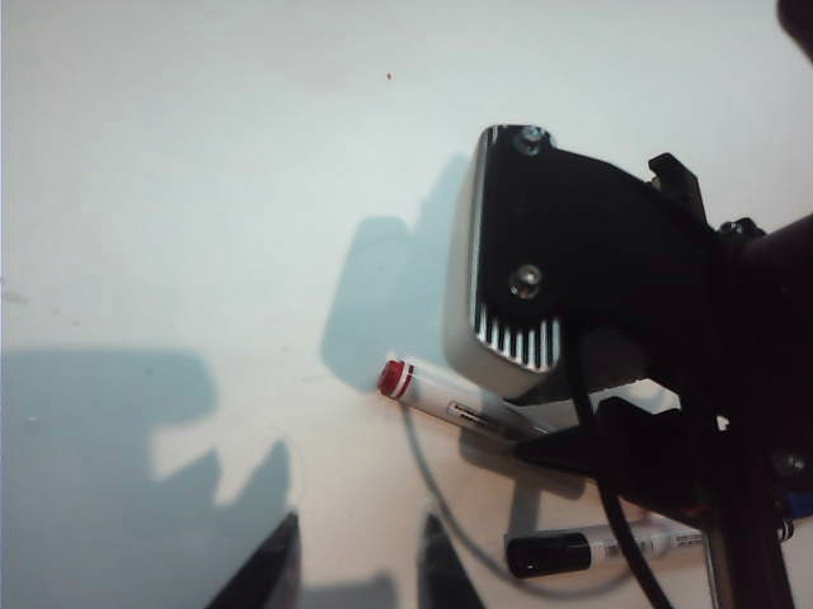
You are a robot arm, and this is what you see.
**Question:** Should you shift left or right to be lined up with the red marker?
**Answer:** Right

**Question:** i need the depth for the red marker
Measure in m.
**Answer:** Around 0.246 meters

